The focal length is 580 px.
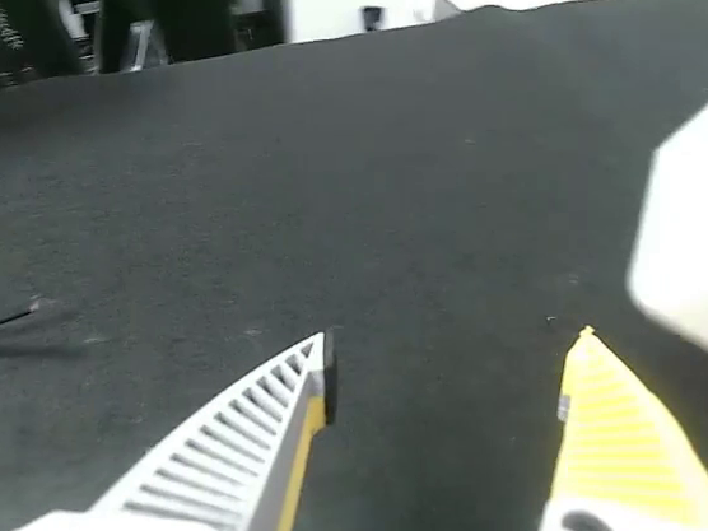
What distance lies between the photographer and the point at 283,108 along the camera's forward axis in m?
0.361

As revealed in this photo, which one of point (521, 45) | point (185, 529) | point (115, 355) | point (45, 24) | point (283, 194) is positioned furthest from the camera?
point (45, 24)

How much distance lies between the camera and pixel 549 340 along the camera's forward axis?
0.242 m

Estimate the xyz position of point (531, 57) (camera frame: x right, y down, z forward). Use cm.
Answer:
(12.5, -14.6, 40.3)

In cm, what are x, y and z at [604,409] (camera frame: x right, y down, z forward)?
(4.4, 2.5, 10.3)

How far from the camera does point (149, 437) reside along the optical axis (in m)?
0.215

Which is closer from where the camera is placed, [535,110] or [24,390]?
[24,390]

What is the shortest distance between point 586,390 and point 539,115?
281 millimetres

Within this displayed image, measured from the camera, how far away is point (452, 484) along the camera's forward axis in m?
0.203

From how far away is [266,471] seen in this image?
89 mm

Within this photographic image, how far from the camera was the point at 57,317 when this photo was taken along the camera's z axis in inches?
9.95

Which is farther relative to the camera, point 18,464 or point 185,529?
point 18,464

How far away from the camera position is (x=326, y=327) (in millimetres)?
248

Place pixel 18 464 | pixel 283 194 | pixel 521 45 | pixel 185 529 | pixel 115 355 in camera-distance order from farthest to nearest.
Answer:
1. pixel 521 45
2. pixel 283 194
3. pixel 115 355
4. pixel 18 464
5. pixel 185 529

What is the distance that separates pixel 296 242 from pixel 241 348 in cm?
6.4

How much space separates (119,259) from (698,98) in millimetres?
359

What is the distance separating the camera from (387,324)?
0.249 meters

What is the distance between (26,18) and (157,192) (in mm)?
283

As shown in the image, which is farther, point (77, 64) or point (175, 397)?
point (77, 64)

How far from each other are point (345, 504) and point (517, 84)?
291 mm

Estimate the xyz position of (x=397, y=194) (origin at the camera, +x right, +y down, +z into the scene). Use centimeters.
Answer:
(2.3, -3.8, 30.6)

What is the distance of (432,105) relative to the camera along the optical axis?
363 mm

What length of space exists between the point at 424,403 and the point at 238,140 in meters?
0.195
